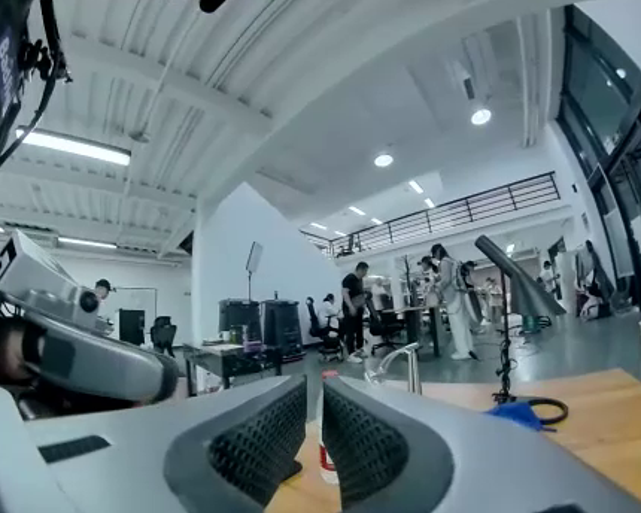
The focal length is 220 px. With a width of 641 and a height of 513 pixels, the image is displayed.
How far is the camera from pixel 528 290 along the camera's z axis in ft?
1.501

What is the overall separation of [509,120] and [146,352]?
636.3 cm

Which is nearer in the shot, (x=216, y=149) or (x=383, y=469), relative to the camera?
(x=383, y=469)

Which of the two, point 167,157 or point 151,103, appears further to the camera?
point 167,157

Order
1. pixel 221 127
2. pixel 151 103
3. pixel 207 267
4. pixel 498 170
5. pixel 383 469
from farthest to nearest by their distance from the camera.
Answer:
pixel 498 170
pixel 207 267
pixel 221 127
pixel 151 103
pixel 383 469

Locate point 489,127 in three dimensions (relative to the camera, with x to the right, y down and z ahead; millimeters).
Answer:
(3782, -2966, 4045)

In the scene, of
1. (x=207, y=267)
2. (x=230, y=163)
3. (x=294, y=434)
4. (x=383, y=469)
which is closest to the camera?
(x=383, y=469)

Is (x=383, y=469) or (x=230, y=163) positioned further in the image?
(x=230, y=163)

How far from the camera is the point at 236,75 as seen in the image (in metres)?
1.500

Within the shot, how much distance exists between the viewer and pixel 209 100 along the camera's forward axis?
1530 mm

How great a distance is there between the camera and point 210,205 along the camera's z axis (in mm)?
3029

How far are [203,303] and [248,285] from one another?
0.762 m

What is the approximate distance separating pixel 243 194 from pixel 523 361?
14.709 ft

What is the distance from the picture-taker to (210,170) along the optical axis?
2.618 metres

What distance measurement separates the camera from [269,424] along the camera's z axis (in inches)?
2.79

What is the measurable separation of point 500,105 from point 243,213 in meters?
5.487

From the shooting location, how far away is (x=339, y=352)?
10.945 feet

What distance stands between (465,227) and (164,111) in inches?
233.58

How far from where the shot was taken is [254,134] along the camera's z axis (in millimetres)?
1941

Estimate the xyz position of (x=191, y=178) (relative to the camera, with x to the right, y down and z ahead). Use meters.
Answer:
(-1.700, -1.056, 2.699)

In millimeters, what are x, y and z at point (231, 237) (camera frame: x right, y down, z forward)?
(-1363, -297, 3345)

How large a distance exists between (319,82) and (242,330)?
2.214 m

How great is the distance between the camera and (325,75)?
146.7 cm
